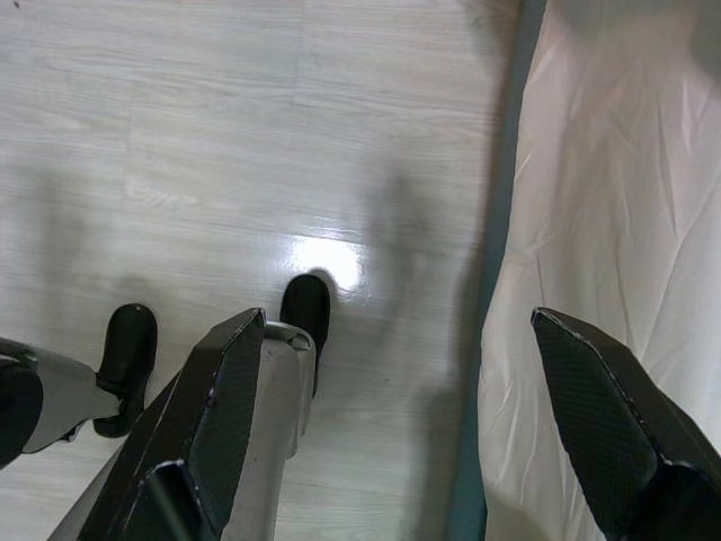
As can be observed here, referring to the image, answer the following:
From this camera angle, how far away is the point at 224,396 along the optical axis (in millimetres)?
82

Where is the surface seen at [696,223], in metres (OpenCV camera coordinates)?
(0.176, -0.022, 0.240)

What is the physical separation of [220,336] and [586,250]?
316mm

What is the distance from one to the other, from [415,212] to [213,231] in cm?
29.5

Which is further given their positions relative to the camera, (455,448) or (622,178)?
(455,448)

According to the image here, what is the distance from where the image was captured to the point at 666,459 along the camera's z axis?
2.59 inches

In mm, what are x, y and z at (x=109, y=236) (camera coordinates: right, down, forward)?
(-367, -42, 670)

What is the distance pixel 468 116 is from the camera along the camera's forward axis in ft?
2.169

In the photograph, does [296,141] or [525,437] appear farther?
[296,141]

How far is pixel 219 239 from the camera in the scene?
0.669 meters

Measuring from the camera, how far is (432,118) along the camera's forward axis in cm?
66.3

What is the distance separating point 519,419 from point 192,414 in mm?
370

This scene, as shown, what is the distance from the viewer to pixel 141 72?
2.165 feet

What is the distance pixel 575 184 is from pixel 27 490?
0.841 metres

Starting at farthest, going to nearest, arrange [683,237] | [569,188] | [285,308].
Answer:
[285,308], [569,188], [683,237]

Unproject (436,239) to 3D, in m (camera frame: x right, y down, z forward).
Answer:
(0.111, -0.037, 0.669)

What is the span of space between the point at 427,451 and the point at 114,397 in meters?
0.446

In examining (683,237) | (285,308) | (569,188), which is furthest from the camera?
(285,308)

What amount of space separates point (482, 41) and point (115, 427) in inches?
29.76

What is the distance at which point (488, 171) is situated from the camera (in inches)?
26.14

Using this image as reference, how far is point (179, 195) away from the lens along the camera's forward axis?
2.189 ft

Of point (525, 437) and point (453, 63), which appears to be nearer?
point (525, 437)

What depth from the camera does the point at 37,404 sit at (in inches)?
15.68
